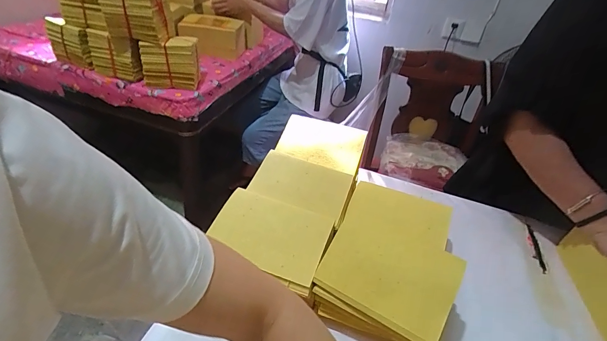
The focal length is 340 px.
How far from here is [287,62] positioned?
6.266 ft

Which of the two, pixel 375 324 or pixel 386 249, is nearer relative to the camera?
pixel 375 324

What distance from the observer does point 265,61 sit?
65.58 inches

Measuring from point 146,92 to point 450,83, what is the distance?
43.87 inches

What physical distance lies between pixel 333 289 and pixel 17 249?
13.58 inches

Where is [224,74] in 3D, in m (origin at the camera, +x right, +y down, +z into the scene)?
(-0.320, -0.388, 1.378)

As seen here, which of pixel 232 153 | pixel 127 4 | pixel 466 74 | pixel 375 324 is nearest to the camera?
pixel 375 324

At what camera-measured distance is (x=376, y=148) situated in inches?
56.55

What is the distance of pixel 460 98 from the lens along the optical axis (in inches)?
53.82

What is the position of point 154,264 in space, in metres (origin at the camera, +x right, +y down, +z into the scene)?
(-0.092, 0.058, 0.211)

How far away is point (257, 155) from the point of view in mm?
1652

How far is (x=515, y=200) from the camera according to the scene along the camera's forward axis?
2.494 feet

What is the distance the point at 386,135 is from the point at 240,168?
72.6cm

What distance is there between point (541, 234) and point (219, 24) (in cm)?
133.4

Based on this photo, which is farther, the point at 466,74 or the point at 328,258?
the point at 466,74

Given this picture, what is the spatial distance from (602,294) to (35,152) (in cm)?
71.8

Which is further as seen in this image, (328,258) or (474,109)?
(474,109)

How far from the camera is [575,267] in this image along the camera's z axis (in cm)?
59.6

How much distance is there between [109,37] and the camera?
43.61 inches

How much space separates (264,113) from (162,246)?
4.868 feet

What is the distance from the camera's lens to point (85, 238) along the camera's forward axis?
0.18 m

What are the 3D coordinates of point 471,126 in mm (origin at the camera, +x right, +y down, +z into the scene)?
(687, -181, 1394)

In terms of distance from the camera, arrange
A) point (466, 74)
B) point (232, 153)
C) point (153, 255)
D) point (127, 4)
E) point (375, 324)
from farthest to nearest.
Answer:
1. point (232, 153)
2. point (466, 74)
3. point (127, 4)
4. point (375, 324)
5. point (153, 255)
